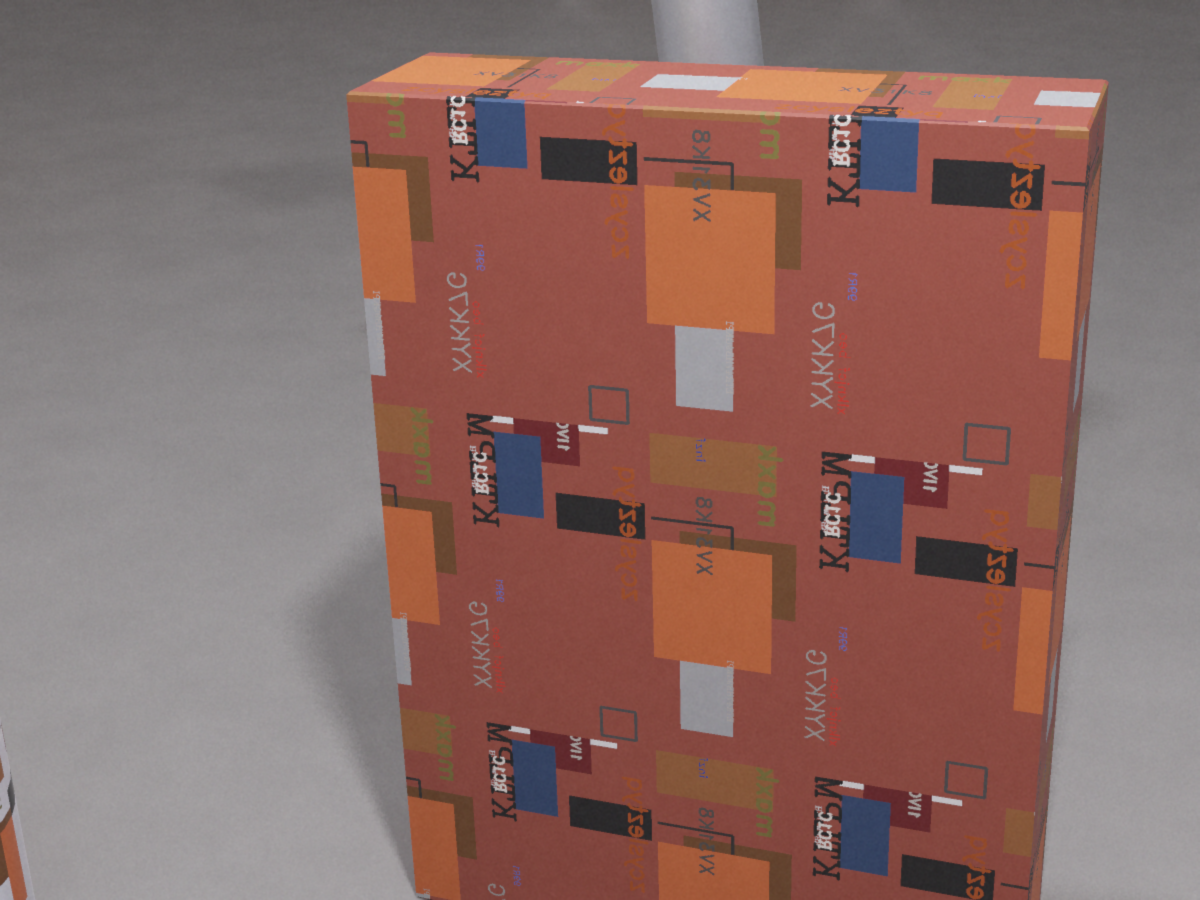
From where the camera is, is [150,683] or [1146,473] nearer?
[150,683]

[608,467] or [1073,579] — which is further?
[1073,579]

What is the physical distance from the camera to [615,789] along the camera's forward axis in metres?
0.566

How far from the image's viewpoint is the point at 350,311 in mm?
1172

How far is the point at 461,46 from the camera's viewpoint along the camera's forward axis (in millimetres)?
1974

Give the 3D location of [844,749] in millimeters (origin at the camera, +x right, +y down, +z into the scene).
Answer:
(72, 89, 532)

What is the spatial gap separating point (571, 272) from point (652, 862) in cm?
19.6

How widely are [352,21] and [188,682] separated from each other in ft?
4.977

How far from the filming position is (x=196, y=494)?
0.918m

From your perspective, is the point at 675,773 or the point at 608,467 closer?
the point at 608,467

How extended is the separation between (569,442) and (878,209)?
4.56 inches

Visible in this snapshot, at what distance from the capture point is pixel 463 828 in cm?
59.3

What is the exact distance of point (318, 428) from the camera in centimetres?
99.3

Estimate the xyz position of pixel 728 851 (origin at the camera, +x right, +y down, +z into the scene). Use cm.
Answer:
(4.0, 12.5, 56.1)

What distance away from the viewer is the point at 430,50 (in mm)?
1958

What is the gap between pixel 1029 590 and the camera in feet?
1.614

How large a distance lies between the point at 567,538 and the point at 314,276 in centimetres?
74.6
